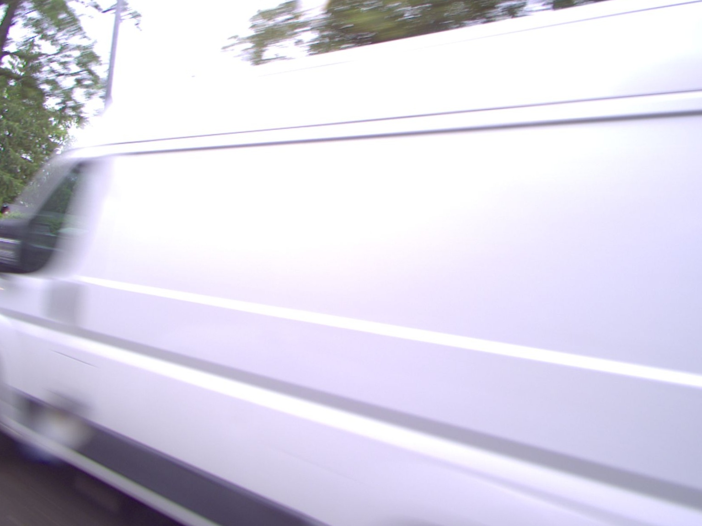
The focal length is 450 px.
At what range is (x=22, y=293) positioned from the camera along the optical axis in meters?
2.64

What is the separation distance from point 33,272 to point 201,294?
1.47m

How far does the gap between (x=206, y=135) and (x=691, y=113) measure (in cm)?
182

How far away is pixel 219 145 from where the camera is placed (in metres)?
2.07

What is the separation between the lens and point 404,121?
1.54 meters

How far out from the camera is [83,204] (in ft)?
7.90

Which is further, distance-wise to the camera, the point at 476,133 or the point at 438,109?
the point at 438,109

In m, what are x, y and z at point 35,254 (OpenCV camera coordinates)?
(-1.93, -0.05, 2.67)

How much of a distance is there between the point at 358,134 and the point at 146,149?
1273mm

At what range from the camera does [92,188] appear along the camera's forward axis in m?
2.43

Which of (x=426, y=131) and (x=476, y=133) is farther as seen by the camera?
(x=426, y=131)

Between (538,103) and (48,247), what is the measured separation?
2.66m

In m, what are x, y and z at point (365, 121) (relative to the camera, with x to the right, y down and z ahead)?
(0.05, -0.50, 1.68)

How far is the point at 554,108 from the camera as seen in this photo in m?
1.27

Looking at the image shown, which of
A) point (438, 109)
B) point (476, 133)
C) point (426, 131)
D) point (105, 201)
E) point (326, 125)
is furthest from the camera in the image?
point (105, 201)

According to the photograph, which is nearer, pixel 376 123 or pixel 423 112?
pixel 423 112

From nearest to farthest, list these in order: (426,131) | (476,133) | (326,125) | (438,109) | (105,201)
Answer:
(476,133) < (438,109) < (426,131) < (326,125) < (105,201)

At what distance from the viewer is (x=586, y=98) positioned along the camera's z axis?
4.03 ft

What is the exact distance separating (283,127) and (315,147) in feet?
0.60

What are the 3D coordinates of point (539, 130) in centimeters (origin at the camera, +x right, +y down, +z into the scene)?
(59, -40, 146)

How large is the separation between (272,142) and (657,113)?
1334mm

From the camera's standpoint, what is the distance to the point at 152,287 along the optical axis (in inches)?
82.8

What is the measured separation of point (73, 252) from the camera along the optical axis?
2.39 m
